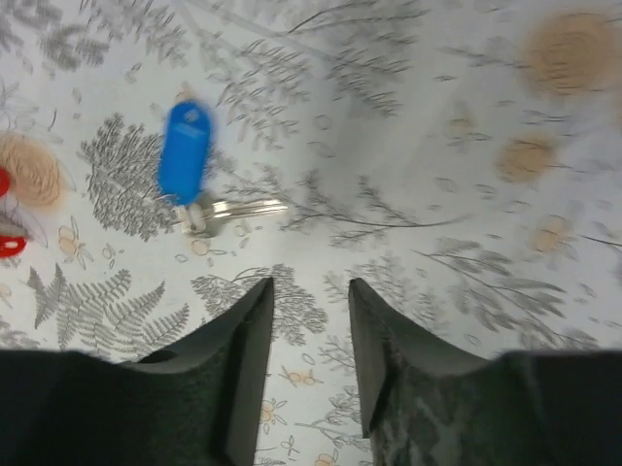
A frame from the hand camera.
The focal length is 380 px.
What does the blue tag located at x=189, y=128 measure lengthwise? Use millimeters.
50mm.
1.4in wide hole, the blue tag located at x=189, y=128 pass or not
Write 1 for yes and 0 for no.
1
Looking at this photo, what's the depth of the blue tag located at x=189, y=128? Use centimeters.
16.8cm.
